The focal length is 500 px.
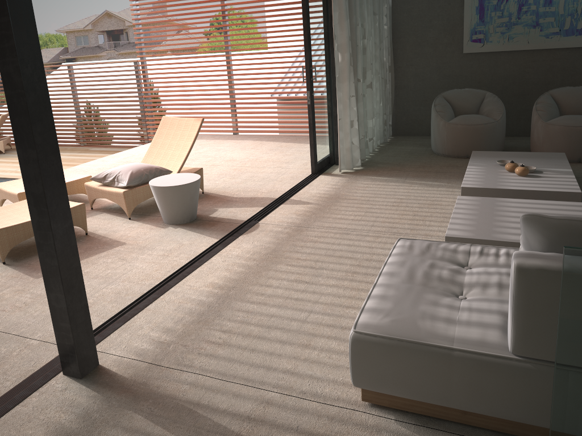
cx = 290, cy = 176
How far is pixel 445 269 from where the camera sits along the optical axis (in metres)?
2.45

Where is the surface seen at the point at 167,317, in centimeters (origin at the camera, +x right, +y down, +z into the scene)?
(-73, 84, 298)

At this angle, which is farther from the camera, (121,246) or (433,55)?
(433,55)

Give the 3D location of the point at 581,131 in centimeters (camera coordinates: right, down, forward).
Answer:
(324, -49, 560)

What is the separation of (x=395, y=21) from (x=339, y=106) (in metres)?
2.54

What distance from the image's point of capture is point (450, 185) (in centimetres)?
518

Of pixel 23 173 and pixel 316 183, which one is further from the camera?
pixel 316 183

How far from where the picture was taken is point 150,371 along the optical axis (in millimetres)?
2479

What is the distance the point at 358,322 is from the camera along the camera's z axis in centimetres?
210

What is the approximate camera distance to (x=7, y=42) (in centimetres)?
207

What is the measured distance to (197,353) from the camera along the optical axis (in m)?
2.60

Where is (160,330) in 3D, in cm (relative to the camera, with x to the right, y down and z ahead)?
(-74, 87, 284)

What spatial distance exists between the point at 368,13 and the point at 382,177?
2.27 meters

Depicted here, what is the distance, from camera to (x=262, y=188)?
5634 millimetres

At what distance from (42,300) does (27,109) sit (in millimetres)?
1734

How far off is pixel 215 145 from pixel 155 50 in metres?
2.53

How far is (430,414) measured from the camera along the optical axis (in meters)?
2.04

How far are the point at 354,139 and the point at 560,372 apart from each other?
15.7 feet

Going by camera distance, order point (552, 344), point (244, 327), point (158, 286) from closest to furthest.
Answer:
point (552, 344), point (244, 327), point (158, 286)

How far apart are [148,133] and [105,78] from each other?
1054 cm

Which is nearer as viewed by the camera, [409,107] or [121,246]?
[121,246]

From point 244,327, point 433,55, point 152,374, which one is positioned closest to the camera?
point 152,374

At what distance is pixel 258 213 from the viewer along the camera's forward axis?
4754 mm
